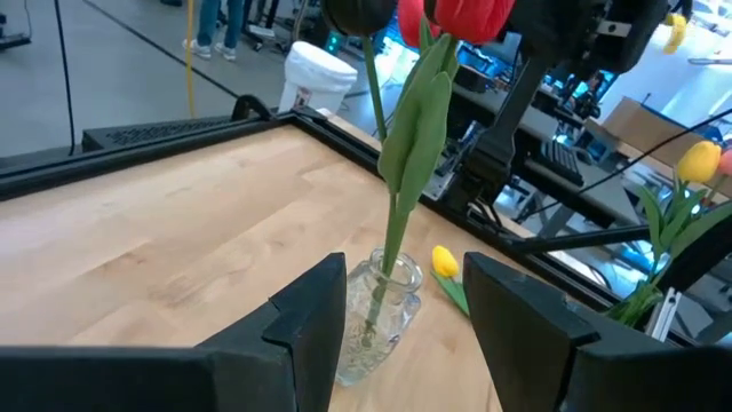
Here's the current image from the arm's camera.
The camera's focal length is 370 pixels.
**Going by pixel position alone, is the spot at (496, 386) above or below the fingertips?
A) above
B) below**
B

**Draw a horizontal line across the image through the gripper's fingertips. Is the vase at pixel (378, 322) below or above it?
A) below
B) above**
A

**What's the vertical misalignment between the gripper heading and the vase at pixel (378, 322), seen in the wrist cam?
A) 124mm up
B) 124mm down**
B

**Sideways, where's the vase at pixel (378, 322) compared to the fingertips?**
4mm to the left

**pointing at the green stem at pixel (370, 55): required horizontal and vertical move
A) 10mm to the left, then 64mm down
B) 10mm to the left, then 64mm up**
B

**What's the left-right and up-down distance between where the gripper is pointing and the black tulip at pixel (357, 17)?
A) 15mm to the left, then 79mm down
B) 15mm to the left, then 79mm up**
B

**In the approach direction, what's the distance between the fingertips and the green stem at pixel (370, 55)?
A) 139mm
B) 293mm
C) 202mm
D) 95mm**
D

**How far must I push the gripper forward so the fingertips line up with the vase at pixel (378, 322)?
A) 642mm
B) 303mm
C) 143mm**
C

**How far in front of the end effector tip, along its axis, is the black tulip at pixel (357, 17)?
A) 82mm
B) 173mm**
A

